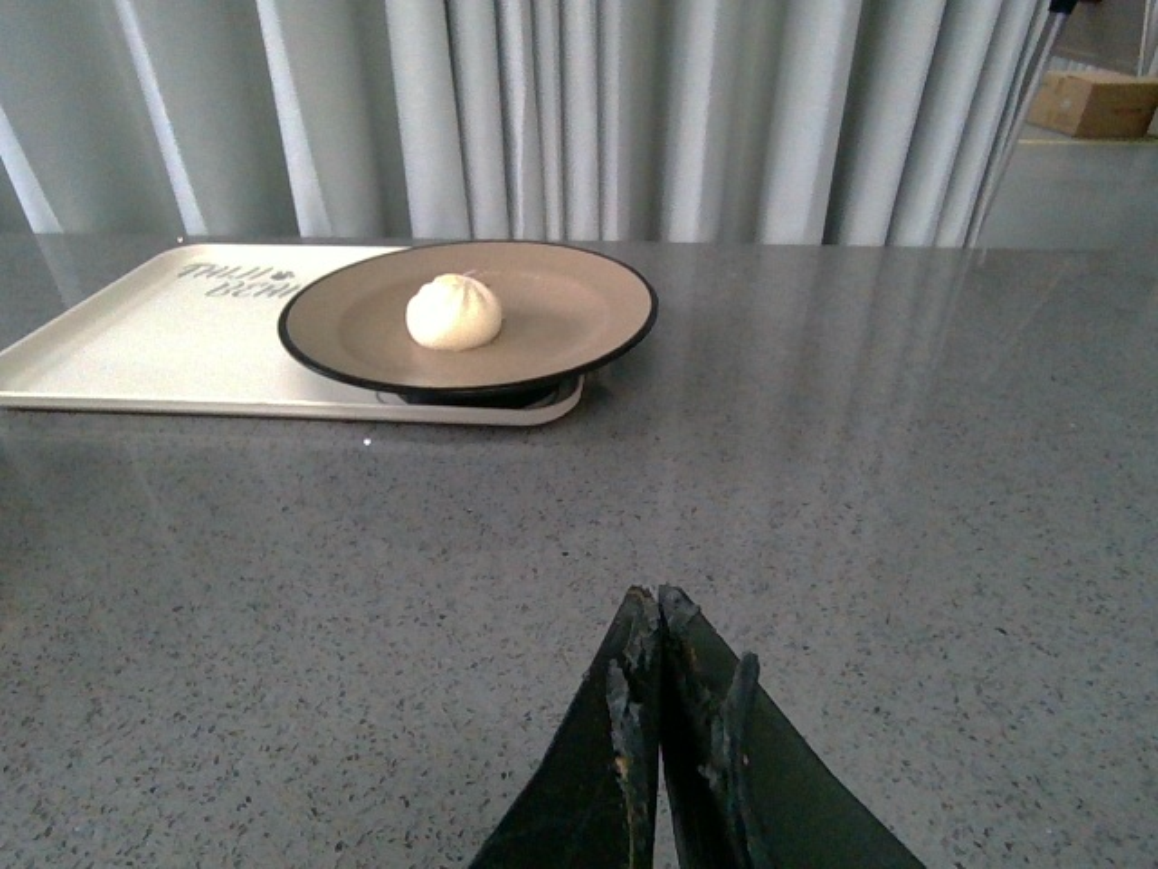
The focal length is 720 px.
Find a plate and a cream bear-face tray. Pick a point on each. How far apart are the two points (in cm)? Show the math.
Plate: pixel (576, 306), depth ≈ 47.7 cm
Cream bear-face tray: pixel (178, 335), depth ≈ 51.0 cm
Difference across the image ≈ 28.4 cm
Depth difference = 51.0 - 47.7 = 3.3 cm
Total distance = √(difference across the image² + depth difference²) = √(28.4² + 3.3²) = 28.6 cm
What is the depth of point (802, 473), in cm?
37.5
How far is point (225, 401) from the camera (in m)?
0.415
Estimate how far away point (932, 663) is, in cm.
27.0
